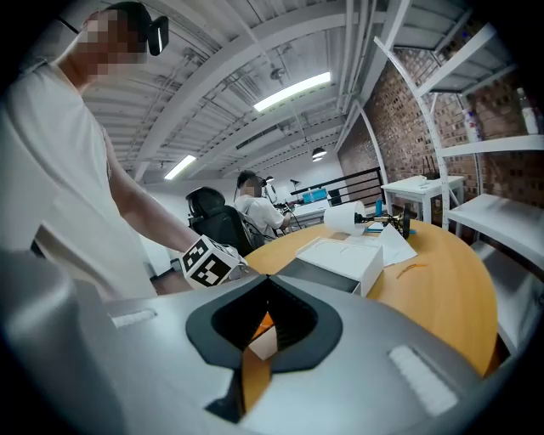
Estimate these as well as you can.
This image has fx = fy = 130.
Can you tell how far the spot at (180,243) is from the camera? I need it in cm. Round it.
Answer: About 27cm.
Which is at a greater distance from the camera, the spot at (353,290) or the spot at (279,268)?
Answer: The spot at (279,268).
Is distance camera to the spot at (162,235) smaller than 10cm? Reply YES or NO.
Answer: NO.
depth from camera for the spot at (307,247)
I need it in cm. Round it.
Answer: About 43cm.
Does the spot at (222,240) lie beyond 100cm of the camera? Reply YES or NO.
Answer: NO.
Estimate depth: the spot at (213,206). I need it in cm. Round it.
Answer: About 85cm.
